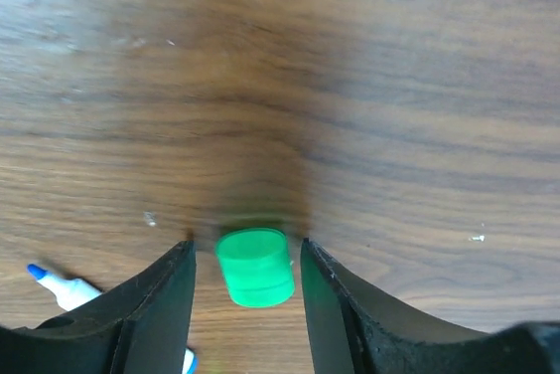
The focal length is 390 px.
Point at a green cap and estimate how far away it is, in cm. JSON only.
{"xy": [252, 255], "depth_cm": 13.9}
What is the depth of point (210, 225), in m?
0.146
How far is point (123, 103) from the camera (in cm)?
10.8
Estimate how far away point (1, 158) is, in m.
0.120
